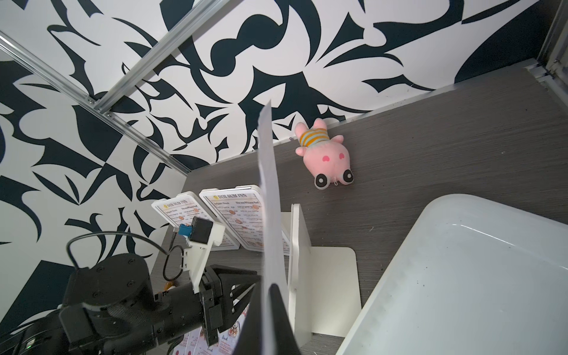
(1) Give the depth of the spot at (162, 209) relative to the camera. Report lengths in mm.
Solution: Depth: 536 mm.
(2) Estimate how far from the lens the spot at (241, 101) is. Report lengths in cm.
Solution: Around 64.8 cm.
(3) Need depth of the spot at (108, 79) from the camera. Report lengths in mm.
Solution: It's 634 mm away.
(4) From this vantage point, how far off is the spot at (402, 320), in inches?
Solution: Approximately 12.8 in.
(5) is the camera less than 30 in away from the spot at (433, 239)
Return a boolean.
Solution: true
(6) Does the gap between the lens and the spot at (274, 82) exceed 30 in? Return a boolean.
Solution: false
